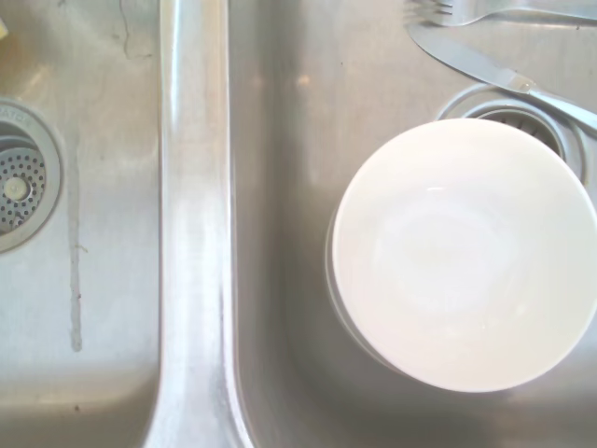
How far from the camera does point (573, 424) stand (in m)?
0.420

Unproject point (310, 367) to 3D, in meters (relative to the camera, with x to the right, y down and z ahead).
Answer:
(0.003, 0.105, 0.421)

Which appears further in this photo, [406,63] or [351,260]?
[406,63]

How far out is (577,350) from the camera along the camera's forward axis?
0.426m

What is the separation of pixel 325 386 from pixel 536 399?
15.9 cm

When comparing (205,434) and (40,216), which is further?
(40,216)

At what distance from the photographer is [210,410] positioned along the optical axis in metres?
0.219

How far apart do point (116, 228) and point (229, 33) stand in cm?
23.9

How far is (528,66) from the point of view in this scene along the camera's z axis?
44.1 centimetres

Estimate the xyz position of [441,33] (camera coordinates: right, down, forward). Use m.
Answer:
(0.106, -0.152, 0.442)

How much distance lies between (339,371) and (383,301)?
0.109m

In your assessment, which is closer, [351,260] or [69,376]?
[351,260]

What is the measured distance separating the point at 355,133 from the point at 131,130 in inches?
6.88

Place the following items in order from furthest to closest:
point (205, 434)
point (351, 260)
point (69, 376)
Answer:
point (69, 376) → point (351, 260) → point (205, 434)

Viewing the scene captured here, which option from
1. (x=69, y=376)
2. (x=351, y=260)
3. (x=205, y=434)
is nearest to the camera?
(x=205, y=434)

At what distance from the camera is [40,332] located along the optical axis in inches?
16.74

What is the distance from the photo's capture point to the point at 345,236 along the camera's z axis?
0.333m

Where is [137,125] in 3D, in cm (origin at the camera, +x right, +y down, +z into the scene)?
(-13.1, -7.9, 43.6)

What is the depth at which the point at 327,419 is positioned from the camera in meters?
0.392

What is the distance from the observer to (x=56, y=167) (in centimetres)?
43.5

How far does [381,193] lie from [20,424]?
1.023ft

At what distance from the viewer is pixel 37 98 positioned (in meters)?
0.438
